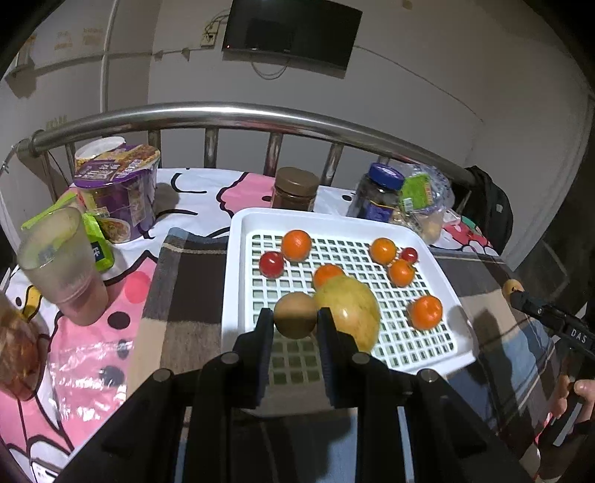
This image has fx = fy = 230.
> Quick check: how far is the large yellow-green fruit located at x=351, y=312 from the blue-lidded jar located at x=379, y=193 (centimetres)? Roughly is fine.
~23 centimeters
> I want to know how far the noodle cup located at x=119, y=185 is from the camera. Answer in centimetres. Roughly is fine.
~20 centimeters
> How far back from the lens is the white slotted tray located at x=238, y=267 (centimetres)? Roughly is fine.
~23 centimeters
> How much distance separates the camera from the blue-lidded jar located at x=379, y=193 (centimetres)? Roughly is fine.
~33 centimeters
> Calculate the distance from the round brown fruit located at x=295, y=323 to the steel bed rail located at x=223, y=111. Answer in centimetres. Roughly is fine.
~45 centimeters
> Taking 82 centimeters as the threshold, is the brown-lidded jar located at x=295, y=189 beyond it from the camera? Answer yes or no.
No
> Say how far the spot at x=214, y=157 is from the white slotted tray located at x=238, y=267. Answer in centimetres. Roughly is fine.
~35 centimeters
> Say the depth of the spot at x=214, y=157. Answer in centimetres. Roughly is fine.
~46 centimeters
